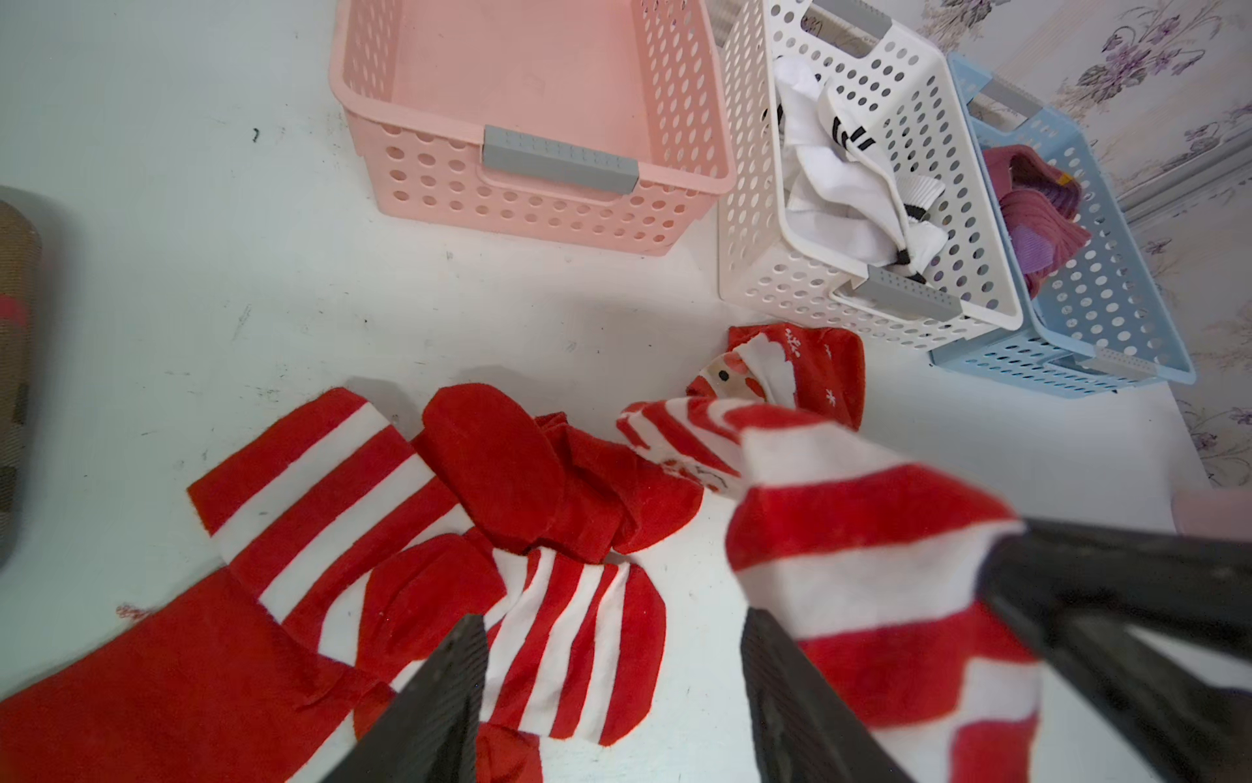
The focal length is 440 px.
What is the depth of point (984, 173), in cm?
36.8
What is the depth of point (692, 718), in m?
0.233
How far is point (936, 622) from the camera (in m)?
0.086
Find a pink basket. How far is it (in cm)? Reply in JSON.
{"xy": [597, 74], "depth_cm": 36.8}
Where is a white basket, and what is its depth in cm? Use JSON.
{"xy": [776, 270], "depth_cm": 29.2}
